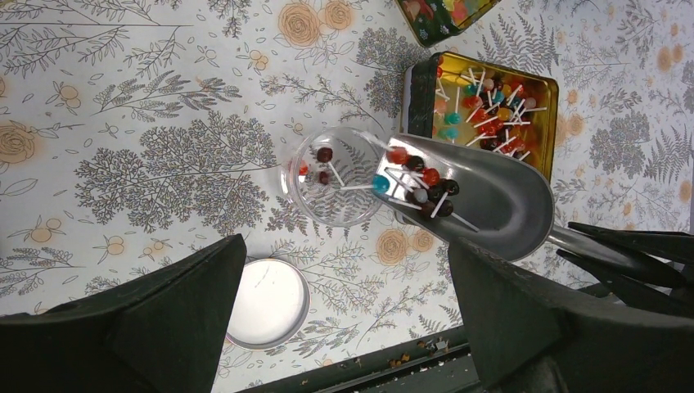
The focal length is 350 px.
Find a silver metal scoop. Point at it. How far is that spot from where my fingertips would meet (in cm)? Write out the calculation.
Where the fingertips would meet: pixel (343, 244), depth: about 14.9 cm
Silver metal scoop: pixel (504, 201), depth: about 27.8 cm
Forward = object depth - fingertip depth = 27.8 - 14.9 = 12.9 cm
Right of the fingertips: about 12.6 cm
Down from the fingertips: about -1.8 cm
Distance = sqrt(forward^2 + right^2 + down^2) = sqrt(12.9^2 + 12.6^2 + (-1.8)^2) = 18.1 cm
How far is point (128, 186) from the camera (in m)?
0.277
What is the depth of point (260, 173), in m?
0.319
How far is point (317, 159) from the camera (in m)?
0.335
